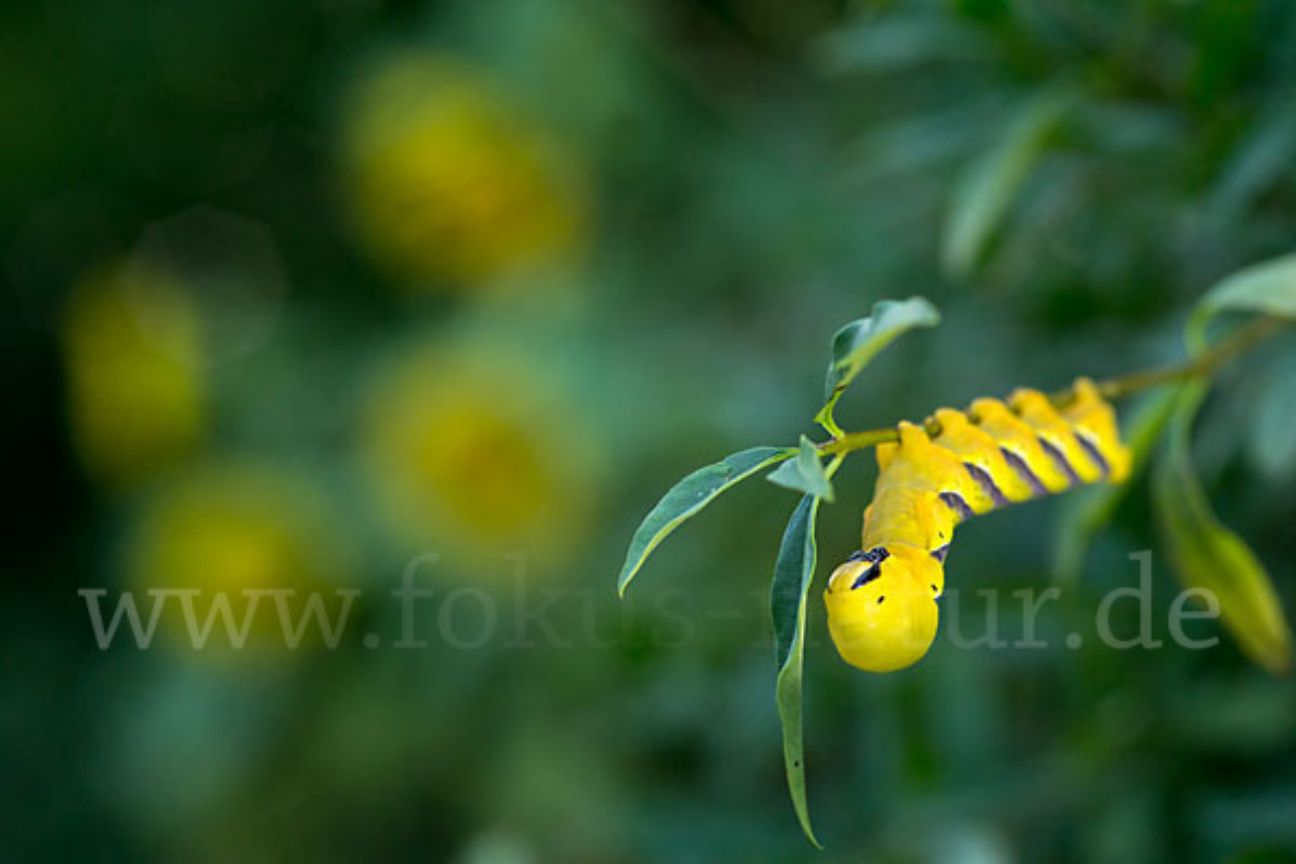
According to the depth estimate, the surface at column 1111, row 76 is 444 millimeters from the camera.
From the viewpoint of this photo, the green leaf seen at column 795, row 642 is 280 millimeters away.
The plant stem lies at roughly 342 millimeters from the camera.
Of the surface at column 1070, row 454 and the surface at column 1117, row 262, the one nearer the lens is the surface at column 1070, row 454.
